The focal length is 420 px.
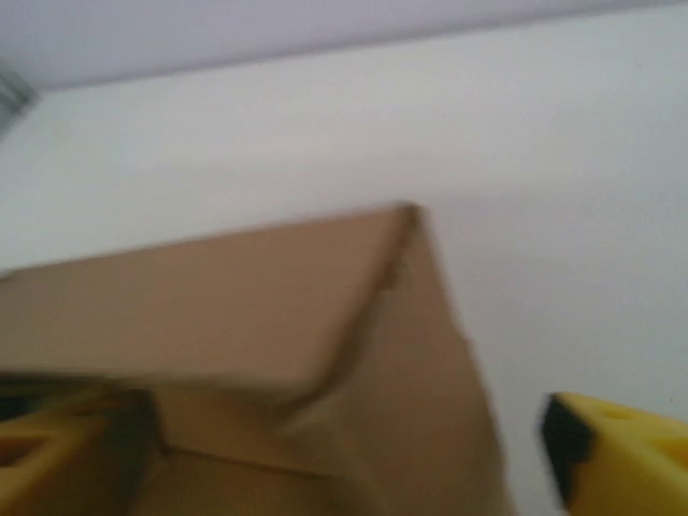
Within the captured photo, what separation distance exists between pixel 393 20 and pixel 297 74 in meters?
0.107

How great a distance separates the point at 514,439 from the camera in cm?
19.3

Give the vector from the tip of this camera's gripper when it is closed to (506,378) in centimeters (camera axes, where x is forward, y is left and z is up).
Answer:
(11.4, -7.9, -2.5)

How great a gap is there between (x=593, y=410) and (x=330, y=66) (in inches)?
15.92

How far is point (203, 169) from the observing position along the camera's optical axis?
0.384m

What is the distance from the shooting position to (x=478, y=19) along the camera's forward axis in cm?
37.0

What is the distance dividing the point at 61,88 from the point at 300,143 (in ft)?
1.519

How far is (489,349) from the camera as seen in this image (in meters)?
0.218

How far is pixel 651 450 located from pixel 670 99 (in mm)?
293

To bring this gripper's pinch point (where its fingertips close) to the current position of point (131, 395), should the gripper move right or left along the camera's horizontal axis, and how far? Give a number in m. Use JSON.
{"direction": "left", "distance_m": 0.046}

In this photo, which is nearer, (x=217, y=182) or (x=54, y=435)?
(x=54, y=435)

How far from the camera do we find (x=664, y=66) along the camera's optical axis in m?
0.287

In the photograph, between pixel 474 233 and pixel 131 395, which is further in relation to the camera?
pixel 474 233

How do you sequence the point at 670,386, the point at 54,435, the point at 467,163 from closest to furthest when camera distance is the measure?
the point at 54,435 < the point at 670,386 < the point at 467,163

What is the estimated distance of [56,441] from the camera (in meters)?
0.069

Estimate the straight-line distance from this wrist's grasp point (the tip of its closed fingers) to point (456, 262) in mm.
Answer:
174

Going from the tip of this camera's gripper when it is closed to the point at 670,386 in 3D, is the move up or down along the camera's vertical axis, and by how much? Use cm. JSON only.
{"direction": "down", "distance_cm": 2.2}

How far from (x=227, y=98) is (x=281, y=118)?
9.0 centimetres

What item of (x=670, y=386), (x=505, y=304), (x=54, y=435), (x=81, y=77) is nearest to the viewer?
(x=54, y=435)

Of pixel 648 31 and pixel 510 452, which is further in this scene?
pixel 648 31

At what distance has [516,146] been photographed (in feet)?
0.944

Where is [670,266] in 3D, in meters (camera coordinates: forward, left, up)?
(0.213, -0.166, -0.004)

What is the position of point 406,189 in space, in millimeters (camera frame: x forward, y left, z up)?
(296, -43, 48)

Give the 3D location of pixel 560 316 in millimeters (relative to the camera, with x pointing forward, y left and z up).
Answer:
(217, -111, -31)

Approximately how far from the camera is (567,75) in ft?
1.016

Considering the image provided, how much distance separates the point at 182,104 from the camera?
0.464 metres

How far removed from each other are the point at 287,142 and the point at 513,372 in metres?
0.262
